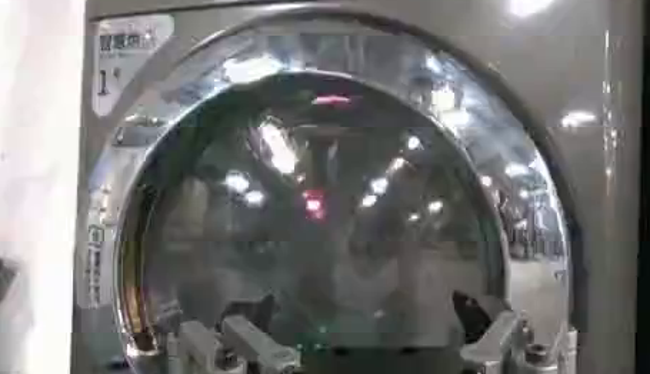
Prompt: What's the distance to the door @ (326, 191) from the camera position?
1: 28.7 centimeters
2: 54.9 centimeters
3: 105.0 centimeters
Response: 2

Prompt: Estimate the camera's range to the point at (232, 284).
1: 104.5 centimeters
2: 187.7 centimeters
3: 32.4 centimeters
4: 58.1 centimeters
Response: 4

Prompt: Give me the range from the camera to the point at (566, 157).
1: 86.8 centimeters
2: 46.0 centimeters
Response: 2

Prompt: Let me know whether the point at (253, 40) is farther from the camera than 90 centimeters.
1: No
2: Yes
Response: 1

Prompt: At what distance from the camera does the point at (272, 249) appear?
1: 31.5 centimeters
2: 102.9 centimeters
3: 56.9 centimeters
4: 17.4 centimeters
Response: 3

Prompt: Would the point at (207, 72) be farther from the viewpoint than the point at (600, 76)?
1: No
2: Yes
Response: 2

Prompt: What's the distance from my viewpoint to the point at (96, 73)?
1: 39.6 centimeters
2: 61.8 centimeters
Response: 2

